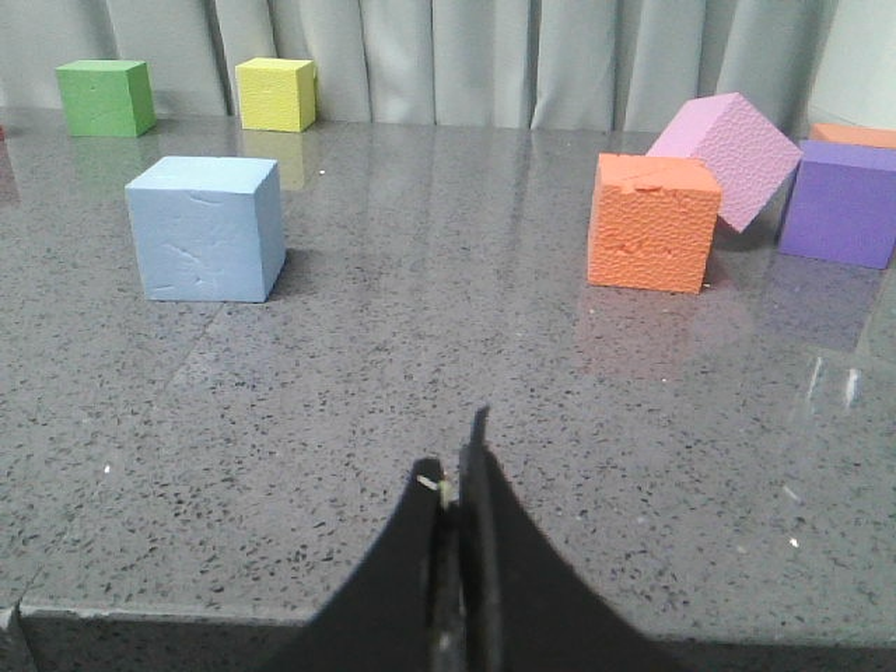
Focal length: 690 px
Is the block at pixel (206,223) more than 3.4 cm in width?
Yes.
